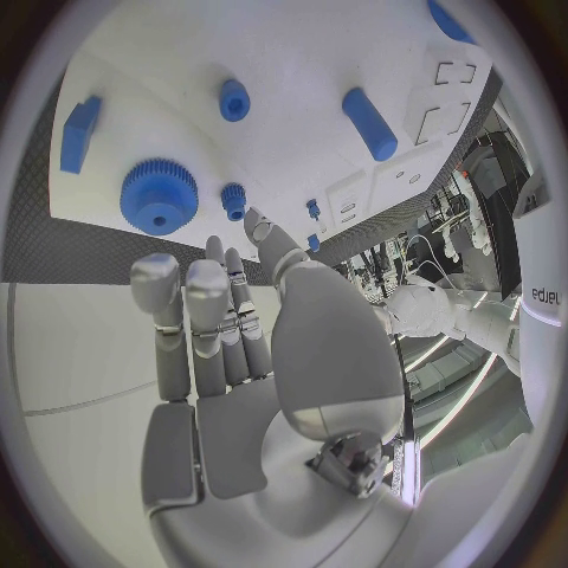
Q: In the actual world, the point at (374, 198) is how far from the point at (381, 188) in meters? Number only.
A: 0.023
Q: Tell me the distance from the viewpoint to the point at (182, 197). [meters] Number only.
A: 0.099
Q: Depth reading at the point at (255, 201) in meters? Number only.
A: 0.160
